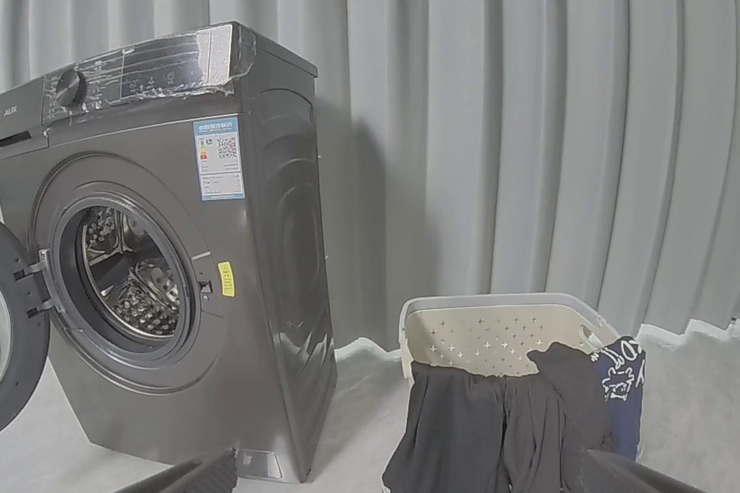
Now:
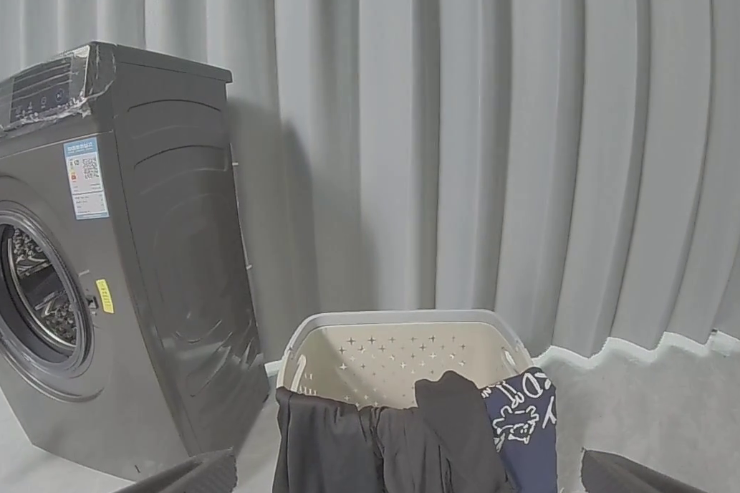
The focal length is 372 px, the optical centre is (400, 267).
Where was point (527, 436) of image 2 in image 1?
[625, 394]
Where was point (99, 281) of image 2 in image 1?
[222, 264]
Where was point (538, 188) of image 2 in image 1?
[589, 187]
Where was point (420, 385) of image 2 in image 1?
[533, 354]
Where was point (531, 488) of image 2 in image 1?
[624, 445]
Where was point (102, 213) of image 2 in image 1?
[236, 194]
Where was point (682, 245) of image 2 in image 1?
[710, 239]
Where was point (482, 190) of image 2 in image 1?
[542, 187]
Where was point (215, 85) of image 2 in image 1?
[307, 79]
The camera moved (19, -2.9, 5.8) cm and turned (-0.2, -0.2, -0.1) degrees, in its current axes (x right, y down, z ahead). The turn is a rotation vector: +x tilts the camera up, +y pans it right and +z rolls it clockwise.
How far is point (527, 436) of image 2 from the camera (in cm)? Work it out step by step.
Same point in image 1: (625, 394)
Lens distortion: too large to triangulate
Depth ≈ 46.7 cm
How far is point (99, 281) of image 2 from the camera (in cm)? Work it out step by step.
Same point in image 1: (222, 264)
Lens distortion: too large to triangulate
Depth ≈ 46.9 cm
